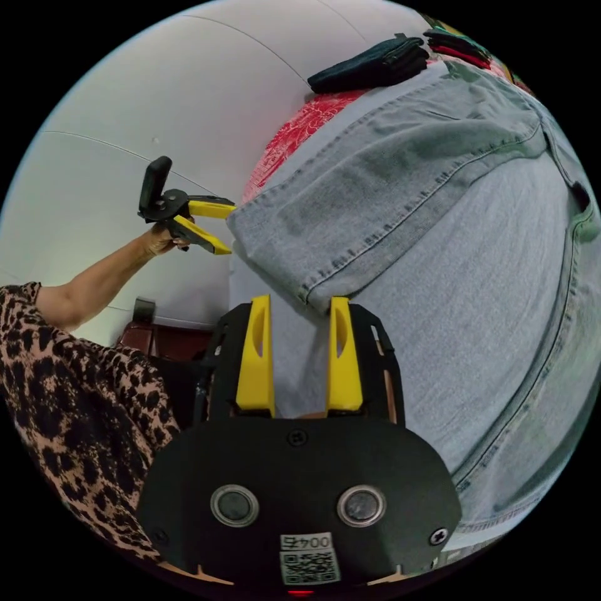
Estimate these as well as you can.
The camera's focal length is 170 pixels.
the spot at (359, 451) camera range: 4.0 centimetres
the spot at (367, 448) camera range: 4.1 centimetres
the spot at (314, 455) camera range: 4.1 centimetres
